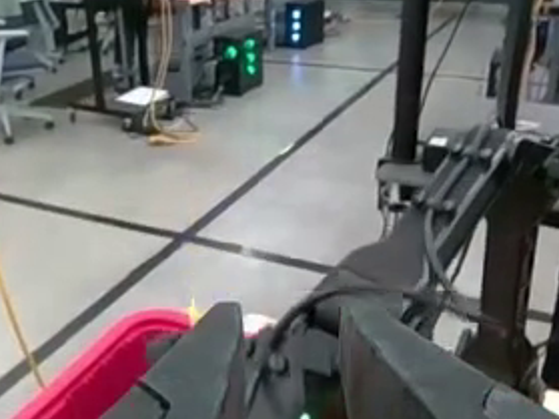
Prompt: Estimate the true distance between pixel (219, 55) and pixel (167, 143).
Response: That's roughly 1.40m.

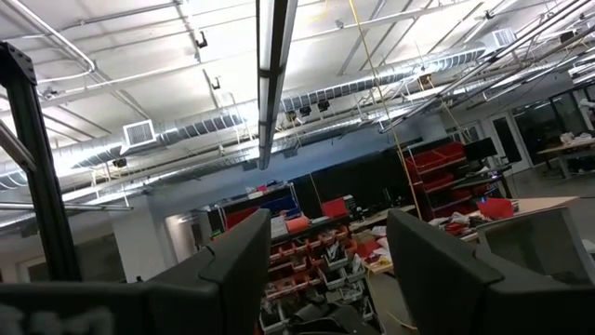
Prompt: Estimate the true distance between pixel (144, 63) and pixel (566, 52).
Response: That's roughly 6.77m.

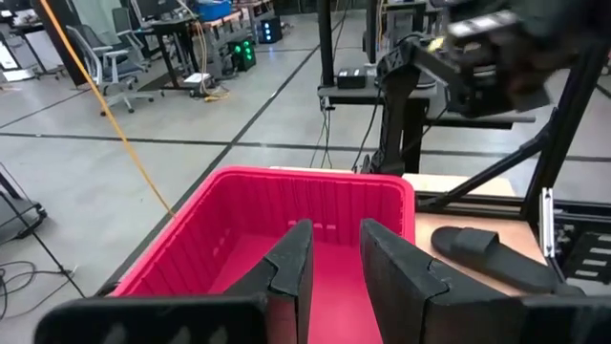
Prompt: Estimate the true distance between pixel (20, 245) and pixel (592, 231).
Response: That's roughly 3.17m.

